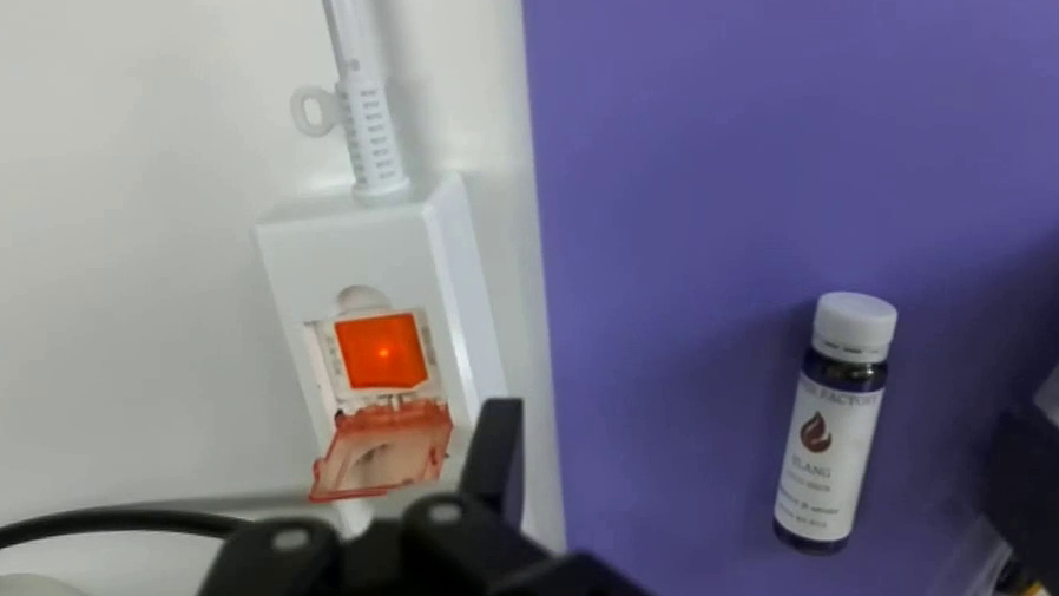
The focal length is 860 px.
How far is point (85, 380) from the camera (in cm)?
27.8
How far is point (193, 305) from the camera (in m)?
0.266
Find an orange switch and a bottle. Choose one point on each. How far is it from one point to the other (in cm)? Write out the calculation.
Orange switch: at (376, 339), depth ≈ 22.9 cm
Bottle: at (843, 377), depth ≈ 24.4 cm
Offset across the image ≈ 12.8 cm
Depth offset = 24.4 − 22.9 = 1.5 cm
Total distance = √(offset across the image² + depth offset²) = √(12.8² + 1.5²) = 12.9 cm
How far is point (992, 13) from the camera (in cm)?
22.4
